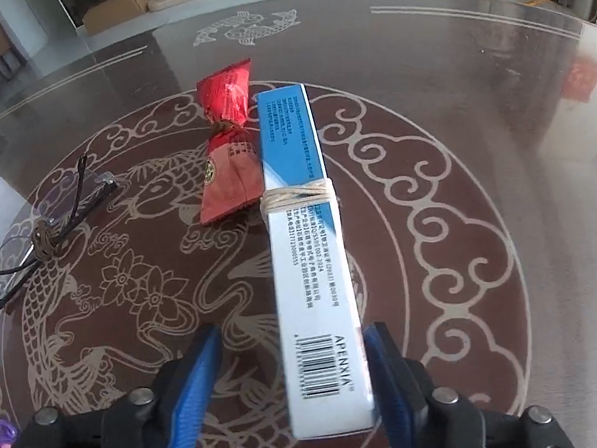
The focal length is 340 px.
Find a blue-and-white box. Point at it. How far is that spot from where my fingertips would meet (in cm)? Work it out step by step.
Where the fingertips would meet: pixel (291, 338), depth: about 12.9 cm
Blue-and-white box: pixel (311, 253), depth: about 10.1 cm
Forward = object depth - fingertip depth = 10.1 - 12.9 = -2.8 cm
Right of the fingertips: about 0.6 cm
Down from the fingertips: about -3.4 cm
Distance = sqrt(forward^2 + right^2 + down^2) = sqrt((-2.8)^2 + 0.6^2 + (-3.4)^2) = 4.4 cm
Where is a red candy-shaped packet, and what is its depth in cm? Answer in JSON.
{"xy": [230, 161], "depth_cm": 15.2}
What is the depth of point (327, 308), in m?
0.092
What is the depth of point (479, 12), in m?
0.238
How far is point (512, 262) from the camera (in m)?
0.126
